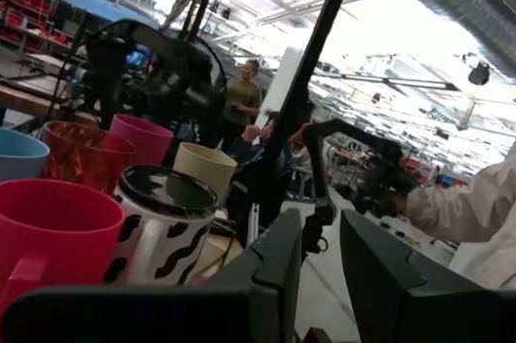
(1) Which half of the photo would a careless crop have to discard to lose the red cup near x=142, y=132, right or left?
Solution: left
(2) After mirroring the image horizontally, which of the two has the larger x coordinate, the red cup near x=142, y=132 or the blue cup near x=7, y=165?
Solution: the blue cup
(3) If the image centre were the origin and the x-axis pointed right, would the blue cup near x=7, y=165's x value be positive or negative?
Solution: negative
